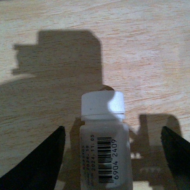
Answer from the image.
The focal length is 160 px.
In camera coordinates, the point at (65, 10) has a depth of 129 millimetres.
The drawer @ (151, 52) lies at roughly 124 millimetres from the camera.
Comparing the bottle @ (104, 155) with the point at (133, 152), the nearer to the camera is the bottle @ (104, 155).
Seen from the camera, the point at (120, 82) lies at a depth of 119 millimetres.
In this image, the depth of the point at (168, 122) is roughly 114 millimetres.
